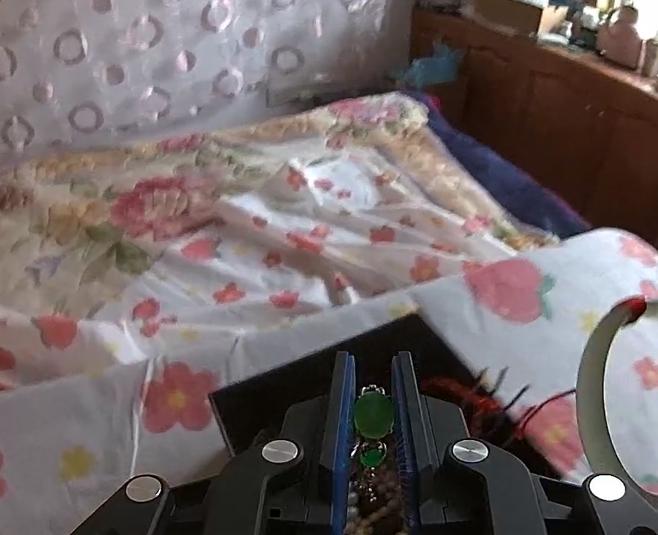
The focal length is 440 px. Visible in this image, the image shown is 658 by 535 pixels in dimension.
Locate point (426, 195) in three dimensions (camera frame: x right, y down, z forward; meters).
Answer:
(0.210, -0.157, 0.938)

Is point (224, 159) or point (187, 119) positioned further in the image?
point (187, 119)

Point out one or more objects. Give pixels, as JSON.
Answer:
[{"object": "green pendant necklace", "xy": [372, 417]}]

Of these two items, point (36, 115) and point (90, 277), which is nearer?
point (90, 277)

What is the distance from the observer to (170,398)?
269mm

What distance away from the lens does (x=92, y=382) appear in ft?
0.900

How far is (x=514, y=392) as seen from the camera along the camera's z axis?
267 mm

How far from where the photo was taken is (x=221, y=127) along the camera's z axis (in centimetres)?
191.6

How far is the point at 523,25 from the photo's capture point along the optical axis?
1386 mm

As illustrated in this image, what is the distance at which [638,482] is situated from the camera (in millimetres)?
204

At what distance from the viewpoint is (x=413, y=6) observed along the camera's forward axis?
1.872 m

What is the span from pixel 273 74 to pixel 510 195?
4.362 feet

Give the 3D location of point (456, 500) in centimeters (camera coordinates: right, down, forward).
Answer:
(2.2, 4.2, 6.9)

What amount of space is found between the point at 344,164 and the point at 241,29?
3.474 feet

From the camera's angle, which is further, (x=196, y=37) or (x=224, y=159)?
(x=196, y=37)

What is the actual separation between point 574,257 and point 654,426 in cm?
18.4

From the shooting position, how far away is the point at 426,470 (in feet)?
0.243

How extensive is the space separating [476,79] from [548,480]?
190.3 centimetres
